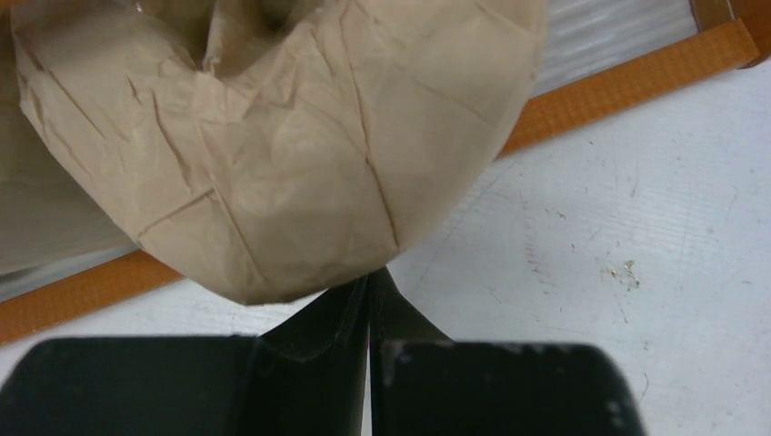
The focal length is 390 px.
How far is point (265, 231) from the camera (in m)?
0.072
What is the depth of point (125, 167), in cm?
7.3
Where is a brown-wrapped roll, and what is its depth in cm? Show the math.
Pixel: (291, 154)
Edge pixels: (51, 152), (497, 152)
Size in pixels = 497 − 51 = 446 px
True size ≈ 8.8 cm
Depth = focal length × true size ÷ size in pixels = 390 × 8.8 ÷ 446 = 7.7 cm
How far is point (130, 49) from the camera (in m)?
0.072
